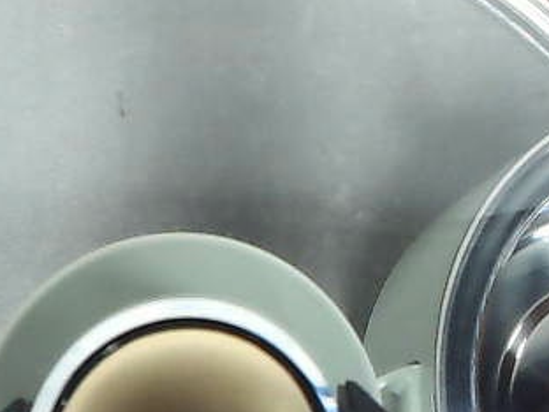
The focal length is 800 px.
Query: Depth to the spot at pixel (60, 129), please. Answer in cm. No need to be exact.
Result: ~44 cm
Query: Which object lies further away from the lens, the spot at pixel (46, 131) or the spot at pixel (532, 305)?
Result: the spot at pixel (46, 131)
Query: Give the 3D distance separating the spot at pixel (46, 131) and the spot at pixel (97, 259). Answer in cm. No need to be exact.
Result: ~33 cm
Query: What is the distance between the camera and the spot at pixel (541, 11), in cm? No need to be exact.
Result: ~18 cm
